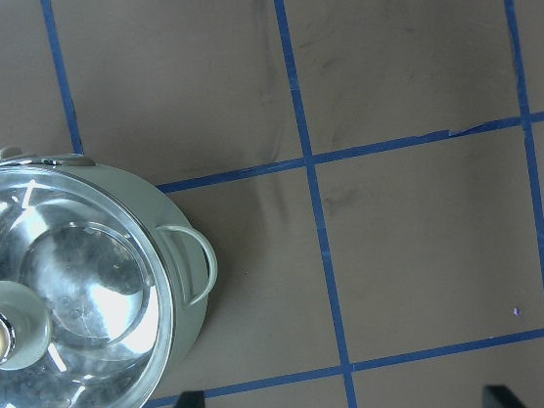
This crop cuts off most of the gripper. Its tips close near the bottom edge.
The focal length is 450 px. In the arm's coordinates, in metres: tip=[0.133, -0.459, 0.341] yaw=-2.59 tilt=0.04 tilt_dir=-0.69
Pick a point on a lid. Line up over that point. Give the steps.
Lid: at (83, 362)
Where the gripper would land: (322, 264)
Gap right in the picture ≈ -0.217 m
Gap up in the picture ≈ -0.072 m
Picture right, in the arm's axes = (cos(yaw), sin(yaw)) = (cos(-2.59), sin(-2.59)) = (-0.852, -0.524)
Picture up, in the arm's axes = (-sin(yaw), cos(yaw)) = (0.524, -0.852)
Move = gap right × picture right + gap up × picture up = -0.217 × (-0.852, -0.524) + (-0.072) × (0.524, -0.852) = (0.147, 0.175) m
New position = tip + move = (0.133, -0.459) + (0.147, 0.175) = (0.280, -0.284) m
Length of the move = √(0.147² + 0.175²) = 0.229 m
Lined up before the move (within 0.02 m)? 0.229 ≥ 0.02, so no
